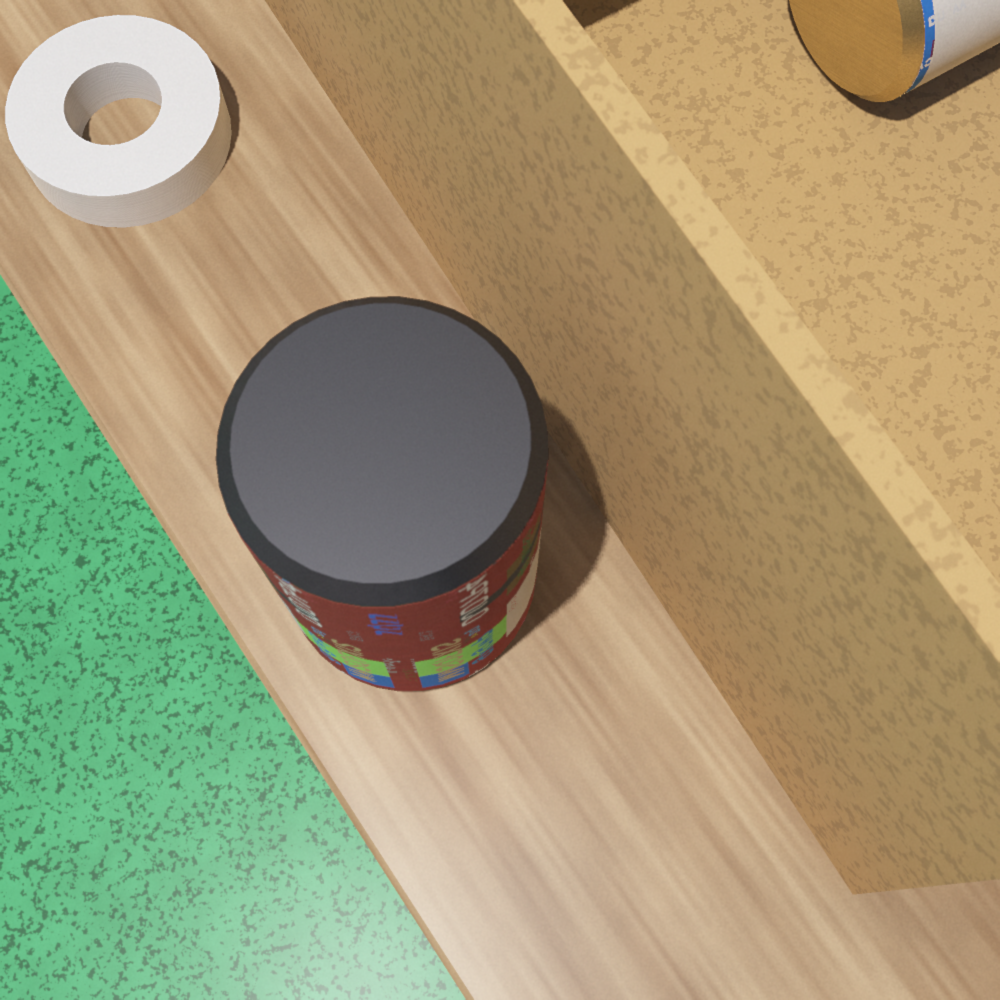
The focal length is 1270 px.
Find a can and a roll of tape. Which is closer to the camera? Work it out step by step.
Can: at (390, 486), depth ~ 27.6 cm
Roll of tape: at (103, 78), depth ~ 42.6 cm
Comparison: 27.6 < 42.6
Closer to the camera: can
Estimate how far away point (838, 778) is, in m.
0.311
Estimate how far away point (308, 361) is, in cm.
28.6
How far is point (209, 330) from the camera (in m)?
0.410
